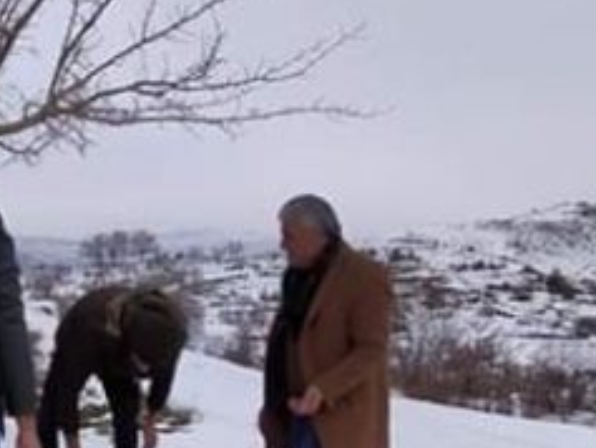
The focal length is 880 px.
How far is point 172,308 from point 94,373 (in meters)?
0.55

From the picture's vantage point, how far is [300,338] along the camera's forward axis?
3.77 metres

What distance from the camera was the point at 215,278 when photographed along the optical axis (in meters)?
6.43

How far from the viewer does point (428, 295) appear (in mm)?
75257

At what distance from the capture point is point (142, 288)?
15.1 feet

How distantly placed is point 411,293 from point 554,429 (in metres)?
35.0

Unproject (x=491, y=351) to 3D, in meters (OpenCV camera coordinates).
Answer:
(12.10, 8.38, 61.61)

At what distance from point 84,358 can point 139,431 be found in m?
0.53

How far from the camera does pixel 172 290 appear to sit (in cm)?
479

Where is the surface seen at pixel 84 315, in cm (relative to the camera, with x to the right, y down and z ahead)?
(-110, 48, 442)

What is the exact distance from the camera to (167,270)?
5.27m

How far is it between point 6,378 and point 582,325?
259ft

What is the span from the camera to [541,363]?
62041mm

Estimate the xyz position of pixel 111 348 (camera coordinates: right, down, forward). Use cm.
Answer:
(-95, 63, 437)

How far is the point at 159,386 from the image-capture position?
4.46 m

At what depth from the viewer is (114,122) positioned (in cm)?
471
